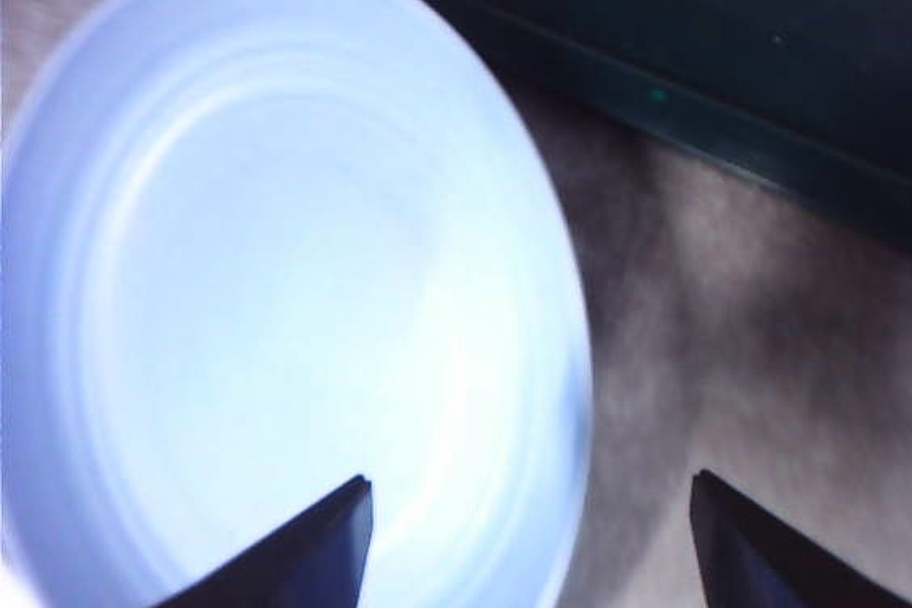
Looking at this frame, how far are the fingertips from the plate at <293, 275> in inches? 4.1 inches.
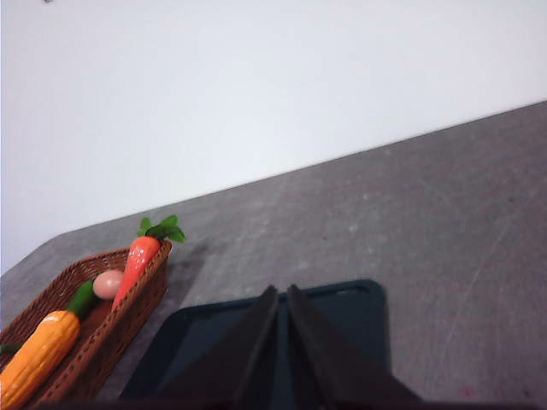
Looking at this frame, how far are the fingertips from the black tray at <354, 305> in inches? 11.2 inches.
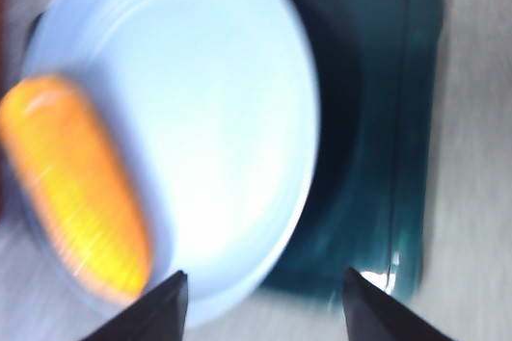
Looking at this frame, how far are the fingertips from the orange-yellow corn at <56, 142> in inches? 6.5 inches.
